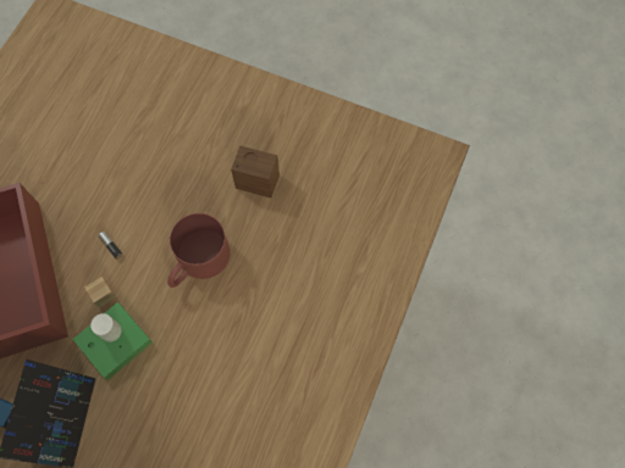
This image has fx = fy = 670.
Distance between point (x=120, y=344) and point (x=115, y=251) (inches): 6 inches
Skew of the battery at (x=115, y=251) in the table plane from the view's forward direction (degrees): 41 deg
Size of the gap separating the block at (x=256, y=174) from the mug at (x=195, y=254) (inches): 3 inches
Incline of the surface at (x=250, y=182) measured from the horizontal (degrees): 90 deg
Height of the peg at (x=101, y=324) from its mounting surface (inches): 2 inches
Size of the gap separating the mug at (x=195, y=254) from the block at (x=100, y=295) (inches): 4 inches
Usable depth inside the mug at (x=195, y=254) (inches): 3 inches
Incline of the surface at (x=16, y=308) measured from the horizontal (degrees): 0 deg
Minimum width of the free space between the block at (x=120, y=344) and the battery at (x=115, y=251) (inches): 3 inches
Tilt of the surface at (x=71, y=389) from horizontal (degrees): 60 deg
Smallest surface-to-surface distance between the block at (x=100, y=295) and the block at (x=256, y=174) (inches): 10 inches
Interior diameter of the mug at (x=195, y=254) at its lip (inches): 3 inches
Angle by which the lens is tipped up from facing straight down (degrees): 21 deg
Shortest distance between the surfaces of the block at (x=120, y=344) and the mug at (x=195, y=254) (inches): 3 inches
